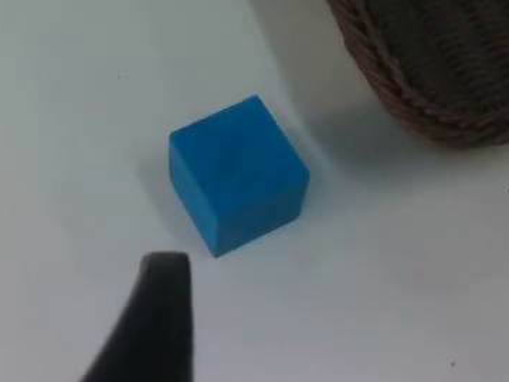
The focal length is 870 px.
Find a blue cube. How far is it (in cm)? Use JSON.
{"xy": [238, 173], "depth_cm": 39.9}
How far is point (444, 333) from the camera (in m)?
0.407
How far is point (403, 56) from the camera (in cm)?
47.6
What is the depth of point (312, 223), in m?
0.439
